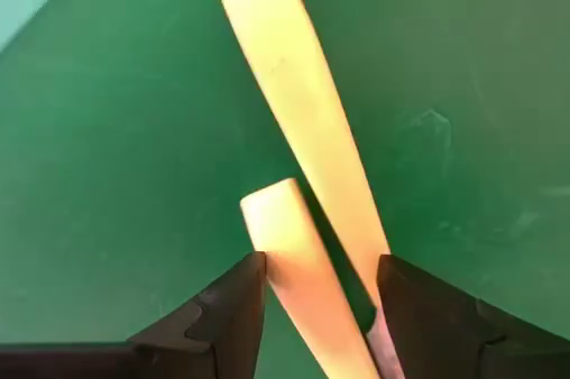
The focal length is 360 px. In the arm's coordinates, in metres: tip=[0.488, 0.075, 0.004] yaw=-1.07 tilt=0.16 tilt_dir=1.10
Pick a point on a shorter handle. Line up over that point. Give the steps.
Shorter handle: pixel (269, 242)
Where the gripper would land: (324, 268)
Error right in the image ≈ -0.015 m
Error up in the image ≈ 0.012 m
Image right, in the arm's axes = (cos(yaw), sin(yaw)) = (cos(-1.07), sin(-1.07)) = (0.480, -0.877)
Image up, in the arm's axes = (-sin(yaw), cos(yaw)) = (0.877, 0.480)
Move = error right × image right + error up × image up = -0.015 × (0.480, -0.877) + 0.012 × (0.877, 0.480) = (0.003, 0.019) m
Goal = tip + move = (0.488, 0.075) + (0.003, 0.019) = (0.491, 0.094) m
Length of the move = √(0.003² + 0.019²) = 0.019 m
Lined up before the move (within 0.02 m)? 0.019 < 0.02, so yes
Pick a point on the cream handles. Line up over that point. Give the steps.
Cream handles: pixel (293, 258)
Where the gripper would land: (324, 268)
Error right in the image ≈ -0.009 m
Error up in the image ≈ 0.007 m
Image right, in the arm's axes = (cos(yaw), sin(yaw)) = (cos(-1.07), sin(-1.07)) = (0.480, -0.877)
Image up, in the arm's axes = (-sin(yaw), cos(yaw)) = (0.877, 0.480)
Move = error right × image right + error up × image up = -0.009 × (0.480, -0.877) + 0.007 × (0.877, 0.480) = (0.002, 0.011) m
Goal = tip + move = (0.488, 0.075) + (0.002, 0.011) = (0.490, 0.086) m
Length of the move = √(0.002² + 0.011²) = 0.011 m
Lined up before the move (within 0.02 m)? 0.011 < 0.02, so yes
